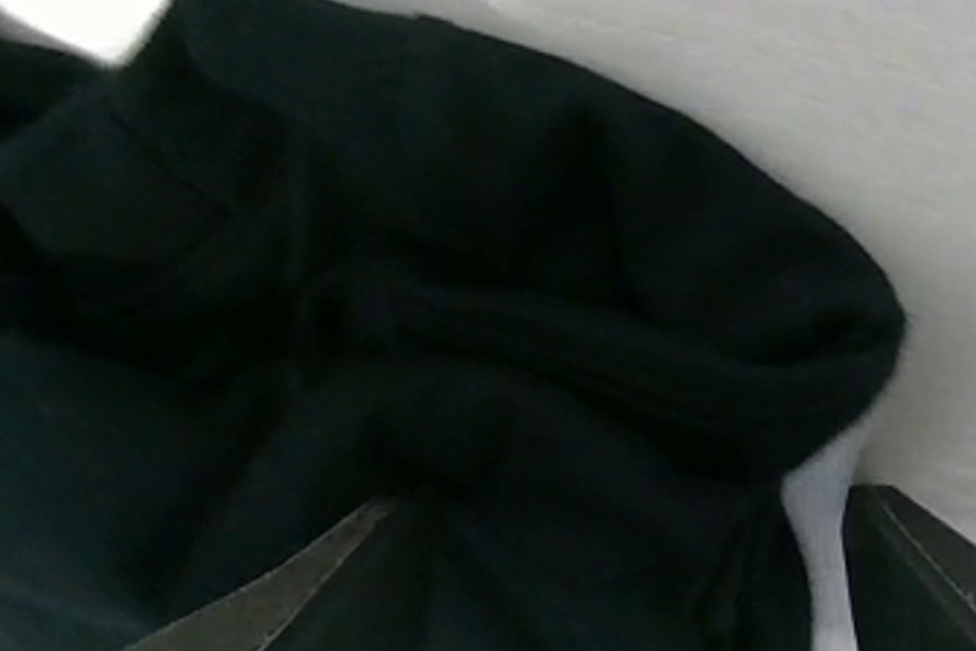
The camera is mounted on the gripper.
gripper advance to level with the cloth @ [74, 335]: 4.6 cm
the cloth left/right of gripper: left
